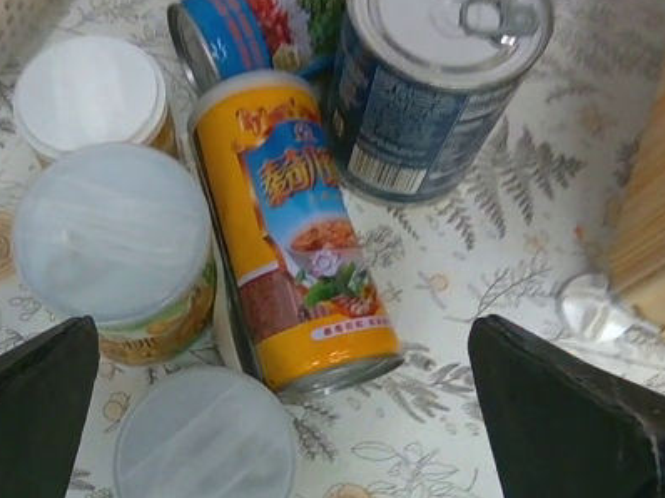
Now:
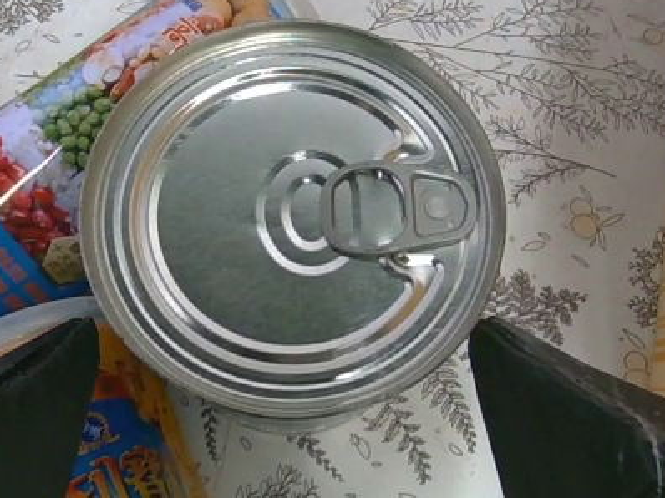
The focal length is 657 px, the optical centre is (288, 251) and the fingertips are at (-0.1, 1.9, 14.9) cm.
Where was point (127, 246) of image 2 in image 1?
[366, 9]
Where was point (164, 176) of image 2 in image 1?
out of view
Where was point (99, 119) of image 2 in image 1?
out of view
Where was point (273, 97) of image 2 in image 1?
out of view
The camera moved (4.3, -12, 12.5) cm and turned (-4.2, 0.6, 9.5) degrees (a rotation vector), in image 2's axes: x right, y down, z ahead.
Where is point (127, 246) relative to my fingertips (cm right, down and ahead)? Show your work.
In image 1: (366, 9)
Lens distortion: small
With the camera's turn undone = (366, 9) rotated by (4.2, -0.6, -9.5) degrees = (315, -56)
Disparity in y = -56 - 246 = -302 px
Pixels from centre = -56 - 251 = -307 px
Depth = (focal length × move down - pixels from centre × move ahead) / disparity = (657 × (-12) - (-307) × 12.5) / (-302) = (-7884 - (-3837.5)) / (-302) = -4046.5 / (-302) = 13.4 cm
Right of the camera = (x - centre x) × depth / focal length = (127 - 288) × 13.4 / 657 = -3.3 cm
Down from the camera = (y - centre y) × depth / focal length = (246 - 251) × 13.4 / 657 = -0.1 cm
Offset = (right, down, depth) - fingertips = (-3.3, -0.1, 13.4) - (-0.1, 1.9, 14.9) = (-3.2, -2.0, -1.5) cm
Between the fingers? no
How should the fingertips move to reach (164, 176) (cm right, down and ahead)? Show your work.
In image 1: out of view, so can't triangulate
Depth ≈ 13.5 cm
Right of the camera = (x - centre x) × depth / focal length = (164 - 288) × 13.5 / 657 = -2.5 cm
Down from the camera = (y - centre y) × depth / focal length = (176 - 251) × 13.5 / 657 = -1.5 cm
Offset = (right, down, depth) - fingertips = (-2.5, -1.5, 13.5) - (-0.1, 1.9, 14.9) = (-2.4, -3.4, -1.4) cm
Between the fingers? no
